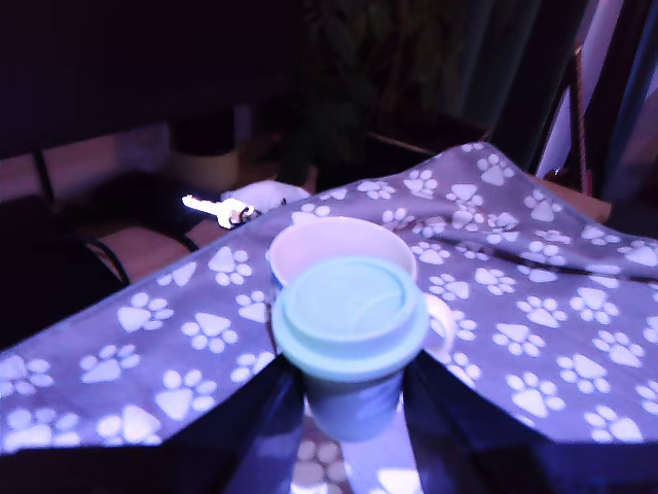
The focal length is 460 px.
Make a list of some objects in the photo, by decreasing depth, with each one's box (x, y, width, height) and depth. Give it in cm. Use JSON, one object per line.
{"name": "green potted plant", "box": [281, 0, 202, 188], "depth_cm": 47.9}
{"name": "white key", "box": [182, 195, 73, 35], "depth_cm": 40.7}
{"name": "paw print blanket", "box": [0, 143, 658, 311], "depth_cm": 35.6}
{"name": "white mug", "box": [266, 217, 190, 139], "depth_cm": 28.4}
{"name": "black monitor", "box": [0, 0, 295, 158], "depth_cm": 26.5}

